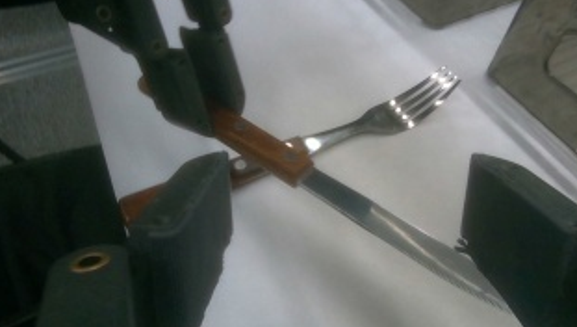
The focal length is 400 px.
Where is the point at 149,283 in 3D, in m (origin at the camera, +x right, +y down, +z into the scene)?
(-0.022, 0.019, 0.067)

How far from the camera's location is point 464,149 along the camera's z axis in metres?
0.232

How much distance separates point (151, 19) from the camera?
0.145 m

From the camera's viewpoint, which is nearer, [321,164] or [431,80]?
[321,164]

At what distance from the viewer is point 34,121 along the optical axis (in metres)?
1.058

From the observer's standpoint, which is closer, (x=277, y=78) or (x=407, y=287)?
(x=407, y=287)

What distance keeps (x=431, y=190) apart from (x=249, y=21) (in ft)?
0.593

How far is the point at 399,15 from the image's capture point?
308mm

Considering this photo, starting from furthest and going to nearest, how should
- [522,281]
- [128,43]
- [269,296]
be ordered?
1. [269,296]
2. [128,43]
3. [522,281]

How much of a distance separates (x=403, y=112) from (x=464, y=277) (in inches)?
4.16

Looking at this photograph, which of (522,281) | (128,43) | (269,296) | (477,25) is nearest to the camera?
(522,281)

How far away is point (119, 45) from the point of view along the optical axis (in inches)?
5.90

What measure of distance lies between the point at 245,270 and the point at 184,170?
108 mm

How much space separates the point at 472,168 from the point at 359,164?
130 millimetres

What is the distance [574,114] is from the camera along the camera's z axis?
0.219m

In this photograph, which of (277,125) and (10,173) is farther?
(10,173)

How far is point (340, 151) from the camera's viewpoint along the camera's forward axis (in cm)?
23.0

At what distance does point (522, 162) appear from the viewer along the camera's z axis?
8.96 inches

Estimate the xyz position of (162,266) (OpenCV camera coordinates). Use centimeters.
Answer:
(-2.0, 1.6, 6.6)

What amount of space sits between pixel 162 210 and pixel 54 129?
1125 mm

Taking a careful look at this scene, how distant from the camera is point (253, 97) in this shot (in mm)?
254

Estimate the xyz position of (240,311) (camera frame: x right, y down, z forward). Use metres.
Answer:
(-0.021, 0.064, 0.178)

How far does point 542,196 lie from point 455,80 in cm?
20.0
